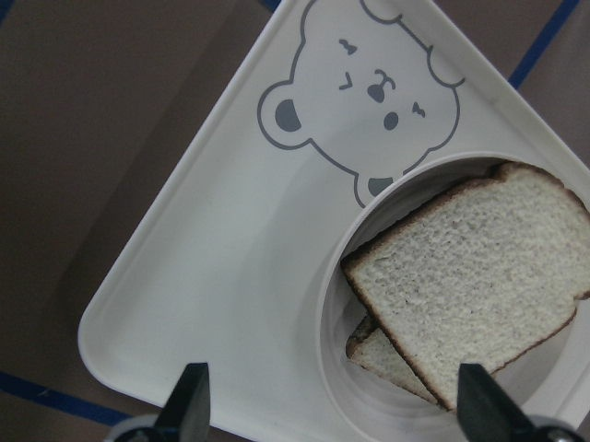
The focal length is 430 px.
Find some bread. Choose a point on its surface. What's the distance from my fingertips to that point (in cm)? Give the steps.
Where the fingertips would meet: pixel (330, 375), depth ≈ 16.0 cm
Bread: pixel (477, 276), depth ≈ 24.7 cm
Ahead = object depth - fingertip depth = 24.7 - 16.0 = 8.7 cm
Right of the fingertips ≈ 9.2 cm
Down from the fingertips ≈ -2.6 cm
Distance = sqrt(ahead^2 + right^2 + down^2) = sqrt(8.7^2 + 9.2^2 + (-2.6)^2) = 12.9 cm
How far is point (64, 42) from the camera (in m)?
0.198
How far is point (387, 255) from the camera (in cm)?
24.1
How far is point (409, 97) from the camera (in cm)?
25.5
